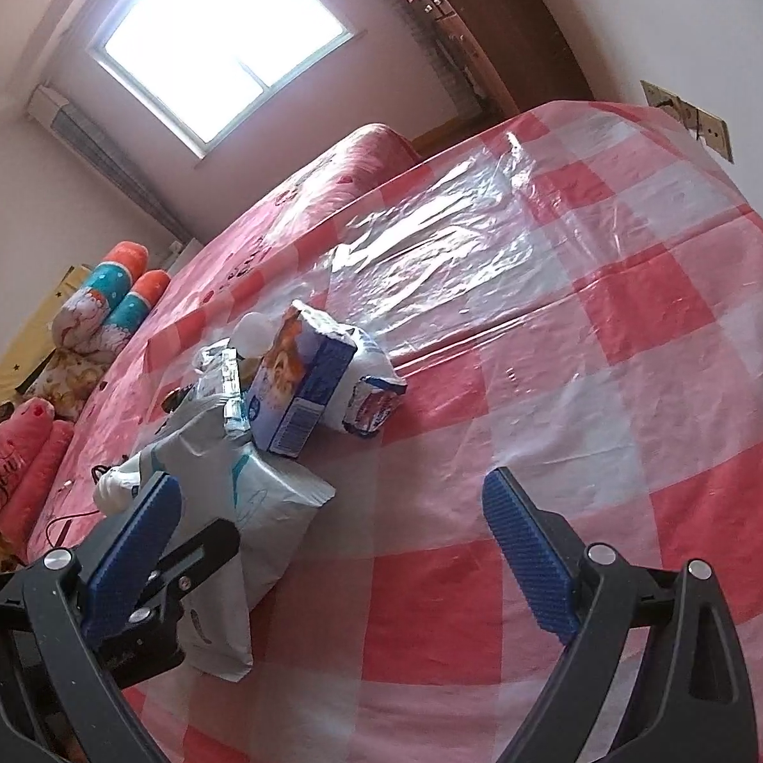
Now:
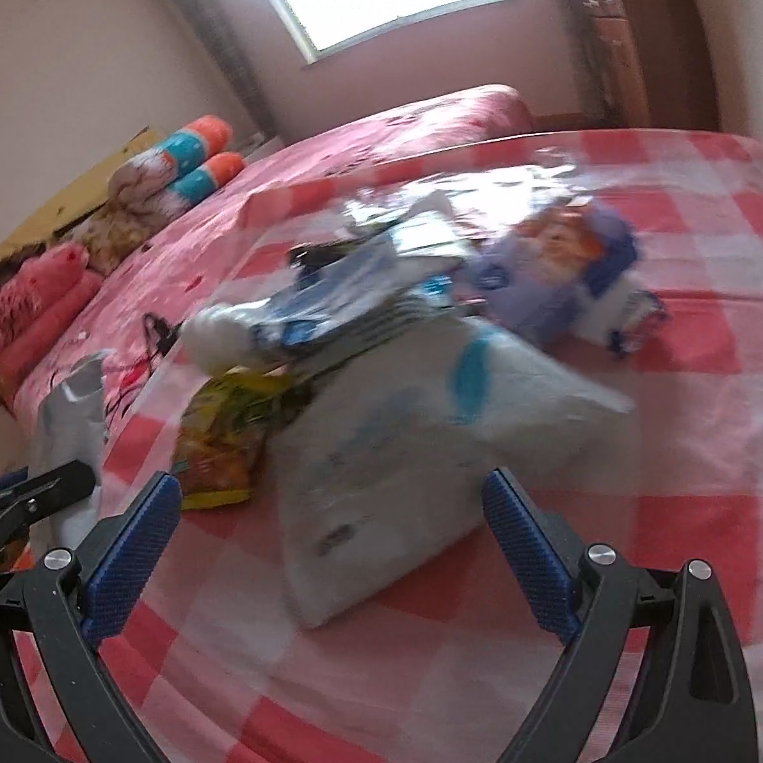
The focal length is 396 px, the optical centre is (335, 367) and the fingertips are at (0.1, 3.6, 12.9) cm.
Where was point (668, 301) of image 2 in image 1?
[424, 358]
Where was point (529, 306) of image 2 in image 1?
[269, 429]
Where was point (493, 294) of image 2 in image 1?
[254, 423]
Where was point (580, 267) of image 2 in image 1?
[292, 388]
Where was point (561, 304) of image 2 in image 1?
[289, 421]
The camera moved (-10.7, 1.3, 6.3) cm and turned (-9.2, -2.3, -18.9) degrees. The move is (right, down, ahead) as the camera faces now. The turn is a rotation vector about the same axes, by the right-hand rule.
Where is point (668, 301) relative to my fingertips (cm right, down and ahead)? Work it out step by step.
In image 1: (424, 358)
Lens distortion: too large to triangulate
Depth ≈ 14.3 cm
Right of the camera ≈ 16.6 cm
Down from the camera ≈ -3.3 cm
Offset = (right, down, depth) − fingertips = (16.6, -3.3, 14.3) − (0.1, 3.6, 12.9) = (16.5, -6.9, 1.4) cm
Between the fingers? no
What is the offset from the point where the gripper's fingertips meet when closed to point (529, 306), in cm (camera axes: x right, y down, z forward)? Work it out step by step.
In image 1: (269, 429)
Lens distortion: too large to triangulate
Depth ≈ 14.4 cm
Right of the camera ≈ 7.8 cm
Down from the camera ≈ -2.4 cm
Offset = (right, down, depth) − fingertips = (7.8, -2.4, 14.4) − (0.1, 3.6, 12.9) = (7.7, -6.0, 1.5) cm
Between the fingers? no
